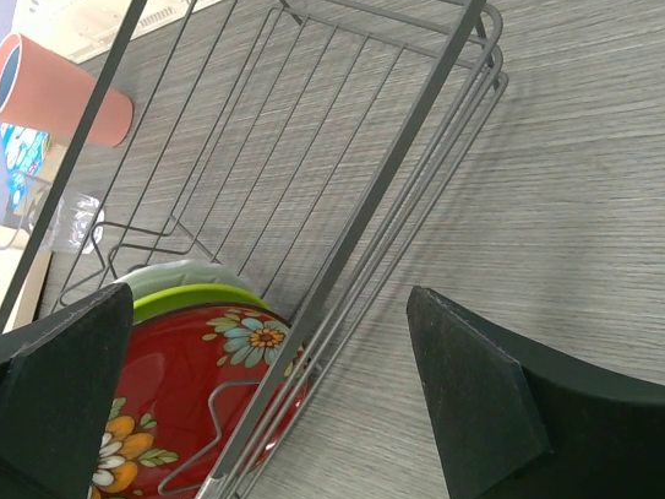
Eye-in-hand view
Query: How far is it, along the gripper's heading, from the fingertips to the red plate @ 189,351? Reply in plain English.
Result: Only counting the approach direction, the red plate @ 189,351 is forward of the fingertip plane by 3.7 cm.
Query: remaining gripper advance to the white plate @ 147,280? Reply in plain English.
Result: Along the tool axis, the white plate @ 147,280 sits beyond the tool tip by 6.8 cm.
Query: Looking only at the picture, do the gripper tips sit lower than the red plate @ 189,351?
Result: No.
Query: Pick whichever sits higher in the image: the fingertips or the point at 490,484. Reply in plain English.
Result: The fingertips are higher in the image.
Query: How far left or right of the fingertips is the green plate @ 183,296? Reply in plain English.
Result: The left/right displacement of the green plate @ 183,296 relative to the tool tip is 4.7 cm left.
